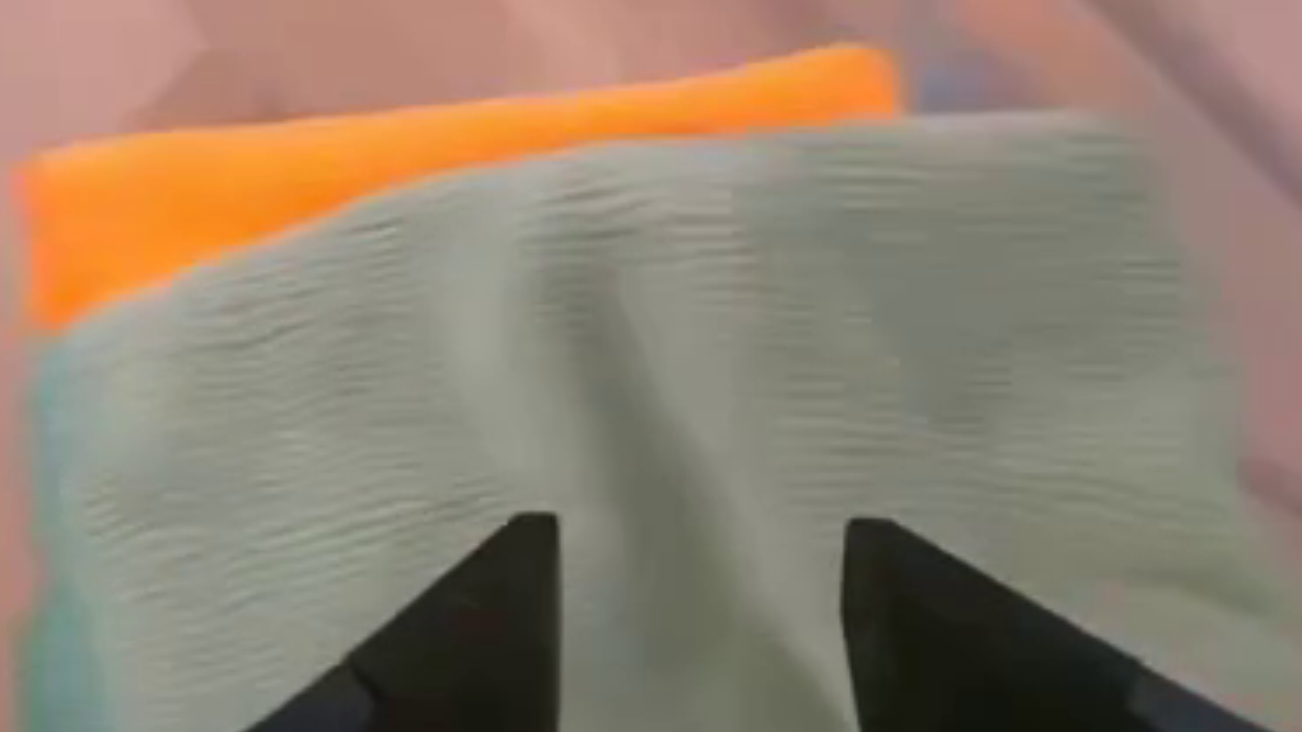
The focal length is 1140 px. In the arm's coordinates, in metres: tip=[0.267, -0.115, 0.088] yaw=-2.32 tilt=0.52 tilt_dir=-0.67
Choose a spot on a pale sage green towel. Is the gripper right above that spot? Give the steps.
Pale sage green towel: at (656, 408)
Going straight down, the gripper lands at: (711, 553)
Gap right in the image ≈ -0.008 m
Gap up in the image ≈ 0.019 m
Image right, in the arm's axes = (cos(yaw), sin(yaw)) = (cos(-2.32), sin(-2.32)) = (-0.681, -0.732)
Image up, in the arm's axes = (-sin(yaw), cos(yaw)) = (0.732, -0.681)
Move = gap right × image right + gap up × image up = -0.008 × (-0.681, -0.732) + 0.019 × (0.732, -0.681) = (0.019, -0.007) m
New position = tip + move = (0.267, -0.115) + (0.019, -0.007) = (0.286, -0.122) m
Distance to move = √(0.019² + (-0.007)²) = 0.02025 m
Lined up (within 0.02 m)? 0.02025 ≥ 0.02, so no
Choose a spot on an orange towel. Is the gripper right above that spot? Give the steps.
Orange towel: at (407, 141)
Going straight down, the gripper lands at: (711, 553)
Gap right in the image ≈ -0.048 m
Gap up in the image ≈ 0.065 m
Image right, in the arm's axes = (cos(yaw), sin(yaw)) = (cos(-2.32), sin(-2.32)) = (-0.681, -0.732)
Image up, in the arm's axes = (-sin(yaw), cos(yaw)) = (0.732, -0.681)
Move = gap right × image right + gap up × image up = -0.048 × (-0.681, -0.732) + 0.065 × (0.732, -0.681) = (0.080, -0.009) m
New position = tip + move = (0.267, -0.115) + (0.080, -0.009) = (0.347, -0.124) m
Distance to move = √(0.080² + (-0.009)²) = 0.081 m
Lined up (within 0.02 m)? 0.081 ≥ 0.02, so no
